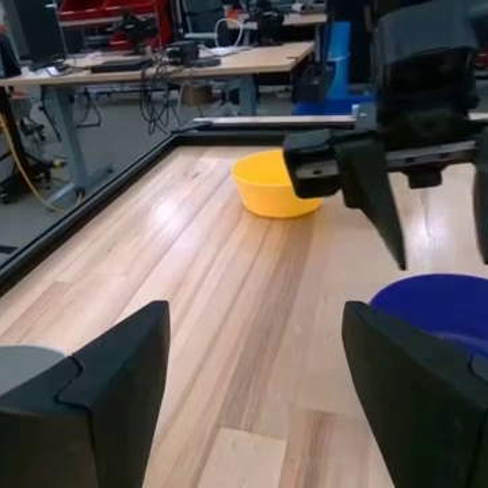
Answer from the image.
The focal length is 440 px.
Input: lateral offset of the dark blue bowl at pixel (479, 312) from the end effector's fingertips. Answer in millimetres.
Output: right: 164
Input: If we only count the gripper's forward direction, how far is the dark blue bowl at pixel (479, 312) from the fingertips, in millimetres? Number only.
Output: 165
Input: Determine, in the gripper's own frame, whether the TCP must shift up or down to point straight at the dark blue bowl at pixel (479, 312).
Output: down
